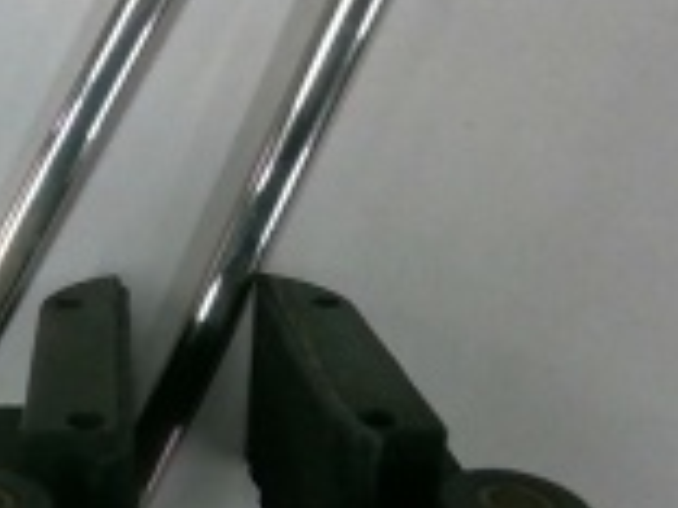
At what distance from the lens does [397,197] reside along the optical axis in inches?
4.40

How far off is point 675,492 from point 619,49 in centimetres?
5.3

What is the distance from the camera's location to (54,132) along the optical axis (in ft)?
0.34

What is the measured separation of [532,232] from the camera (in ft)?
0.38

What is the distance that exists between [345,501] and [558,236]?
0.05m

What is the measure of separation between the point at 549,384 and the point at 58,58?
2.68 inches

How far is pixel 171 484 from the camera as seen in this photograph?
0.11 meters

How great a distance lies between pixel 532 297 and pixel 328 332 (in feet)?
0.13

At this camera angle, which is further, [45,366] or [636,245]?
[636,245]

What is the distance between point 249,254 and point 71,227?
21 millimetres

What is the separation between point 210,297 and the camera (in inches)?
4.26

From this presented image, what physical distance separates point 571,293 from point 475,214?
1.5 cm

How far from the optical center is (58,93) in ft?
0.33

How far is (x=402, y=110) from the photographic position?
0.364ft

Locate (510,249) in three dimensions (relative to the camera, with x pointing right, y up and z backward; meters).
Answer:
(0.019, 0.000, -0.115)

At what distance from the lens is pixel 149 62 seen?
10.4 centimetres

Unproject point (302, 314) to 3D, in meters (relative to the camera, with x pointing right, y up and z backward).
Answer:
(-0.004, -0.006, -0.087)

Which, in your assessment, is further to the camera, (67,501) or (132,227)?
(132,227)

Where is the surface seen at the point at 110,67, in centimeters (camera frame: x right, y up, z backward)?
(-2.5, 2.1, -10.3)

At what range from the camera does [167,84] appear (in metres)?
0.10
